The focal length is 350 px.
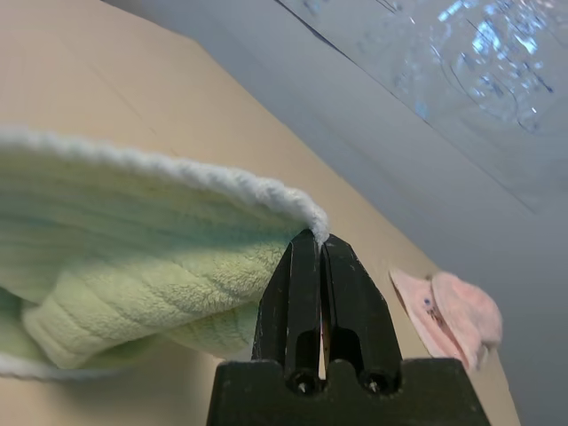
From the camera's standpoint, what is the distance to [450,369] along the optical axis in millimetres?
64

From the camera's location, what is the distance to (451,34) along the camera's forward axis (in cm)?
102.9

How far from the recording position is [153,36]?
88.5 cm

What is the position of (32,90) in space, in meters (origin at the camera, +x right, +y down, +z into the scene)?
(-0.280, -0.143, 0.388)

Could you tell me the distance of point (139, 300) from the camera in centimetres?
13.5

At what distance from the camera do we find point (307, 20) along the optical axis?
1.186m

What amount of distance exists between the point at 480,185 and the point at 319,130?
1.866 ft

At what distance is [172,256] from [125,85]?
0.518 meters

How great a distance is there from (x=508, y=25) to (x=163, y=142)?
1038 millimetres

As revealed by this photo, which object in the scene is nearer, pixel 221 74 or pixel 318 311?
pixel 318 311

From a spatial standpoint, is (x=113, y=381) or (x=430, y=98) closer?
(x=113, y=381)

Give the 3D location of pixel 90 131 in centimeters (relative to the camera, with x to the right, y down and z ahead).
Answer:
(-22.0, -9.9, 40.0)

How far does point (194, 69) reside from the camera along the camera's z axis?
35.51 inches

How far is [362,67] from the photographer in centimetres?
115.5

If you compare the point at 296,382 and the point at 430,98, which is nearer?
the point at 296,382

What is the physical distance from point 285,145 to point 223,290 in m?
0.812

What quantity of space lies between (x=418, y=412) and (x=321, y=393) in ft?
0.054

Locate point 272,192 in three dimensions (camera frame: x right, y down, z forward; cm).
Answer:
(-0.3, -0.8, 11.7)

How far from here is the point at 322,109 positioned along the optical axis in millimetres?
1250

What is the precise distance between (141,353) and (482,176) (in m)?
1.166

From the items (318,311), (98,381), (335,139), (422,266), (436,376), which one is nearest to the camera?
(436,376)

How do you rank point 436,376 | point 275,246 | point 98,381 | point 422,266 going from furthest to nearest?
1. point 422,266
2. point 98,381
3. point 275,246
4. point 436,376

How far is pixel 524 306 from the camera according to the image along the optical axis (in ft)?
3.920
